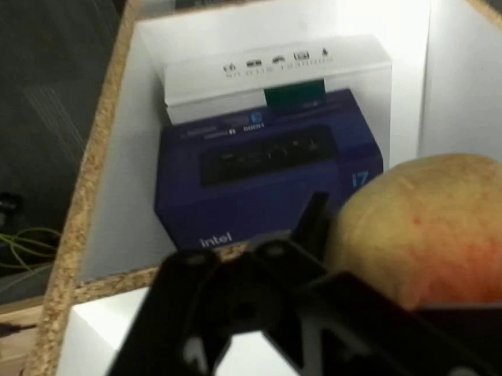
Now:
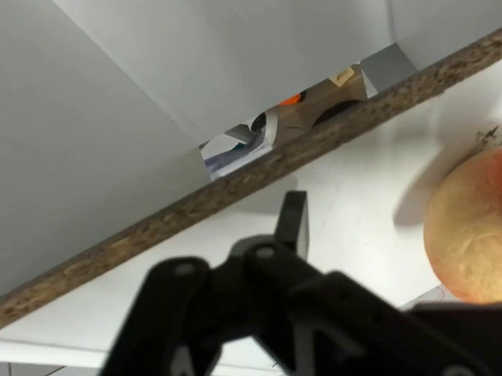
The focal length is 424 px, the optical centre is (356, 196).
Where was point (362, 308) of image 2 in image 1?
on the gripper
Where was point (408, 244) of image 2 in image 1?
out of view
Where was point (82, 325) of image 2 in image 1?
out of view
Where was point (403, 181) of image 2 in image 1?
out of view
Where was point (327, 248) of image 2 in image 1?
out of view
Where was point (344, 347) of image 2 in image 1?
on the gripper
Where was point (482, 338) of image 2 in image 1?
on the gripper
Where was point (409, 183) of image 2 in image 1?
out of view
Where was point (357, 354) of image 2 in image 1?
on the gripper
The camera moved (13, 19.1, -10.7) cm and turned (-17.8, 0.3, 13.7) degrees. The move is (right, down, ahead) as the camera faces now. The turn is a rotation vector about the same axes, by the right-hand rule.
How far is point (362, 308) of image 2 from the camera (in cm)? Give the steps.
In image 1: it moves with the camera, so can't triangulate
Estimated depth ≈ 8.3 cm
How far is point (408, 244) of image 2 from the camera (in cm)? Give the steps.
In image 1: out of view, so can't triangulate
Estimated depth ≈ 24.5 cm
